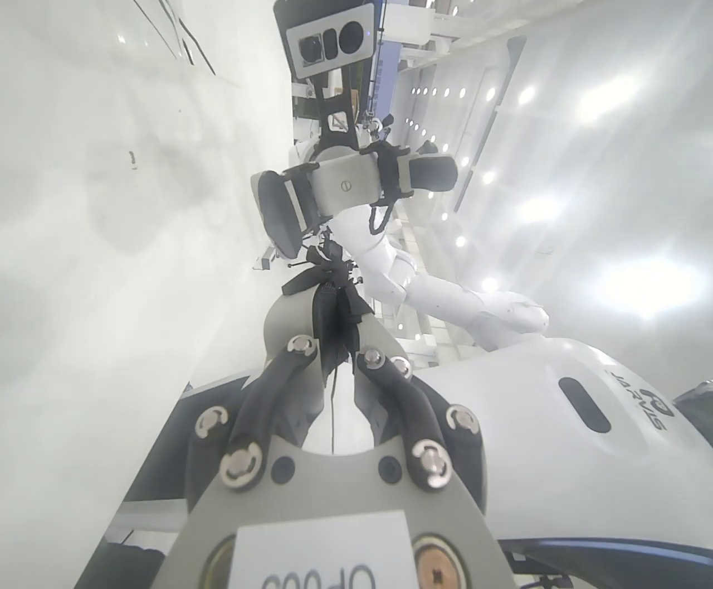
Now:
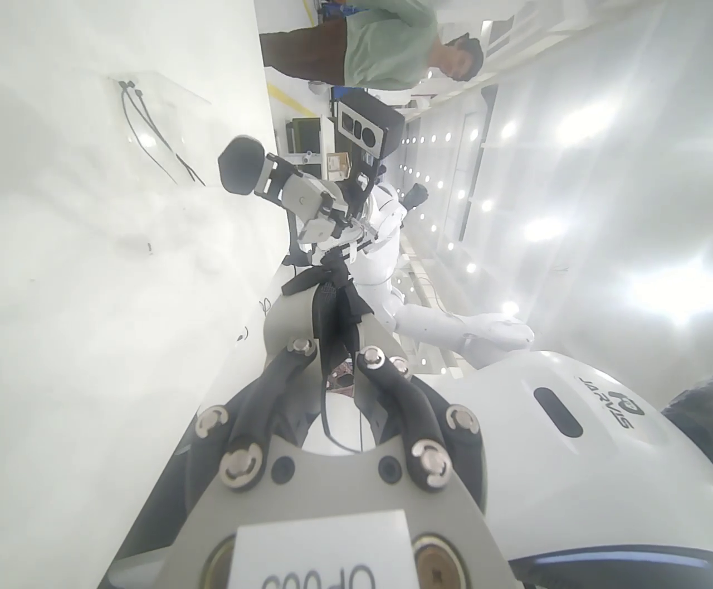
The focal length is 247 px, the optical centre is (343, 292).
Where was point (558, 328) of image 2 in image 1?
hidden
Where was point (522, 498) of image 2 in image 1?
[540, 488]
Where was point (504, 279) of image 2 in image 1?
[491, 256]
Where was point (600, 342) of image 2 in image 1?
[564, 324]
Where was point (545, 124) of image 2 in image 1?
[565, 93]
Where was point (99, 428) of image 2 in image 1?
[68, 409]
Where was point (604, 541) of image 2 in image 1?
[619, 534]
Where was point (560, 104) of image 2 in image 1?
[587, 72]
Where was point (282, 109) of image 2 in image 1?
hidden
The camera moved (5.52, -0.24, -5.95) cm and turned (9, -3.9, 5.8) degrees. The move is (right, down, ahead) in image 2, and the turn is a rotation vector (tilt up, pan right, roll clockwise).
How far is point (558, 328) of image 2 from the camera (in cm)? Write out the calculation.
Match in image 1: hidden, so can't triangulate
Depth: about 438.0 cm
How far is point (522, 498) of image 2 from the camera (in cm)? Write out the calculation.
Match in image 1: (540, 488)
Lens distortion: small
Without the rotation = (540, 488) rotated by (-9, 3.9, -5.8) degrees = (630, 550)
Disparity in x = 630 - 522 = 108 px
Pixels from centre = 630 - 343 = 287 px
Depth = (focal length * move right - pixels from centre * move ahead) / disparity = (247 * 5.52 - 287 * (-5.95)) / 108 = (1363.44 - (-1707.65)) / 108 = 3071.09 / 108 = 28.4 cm
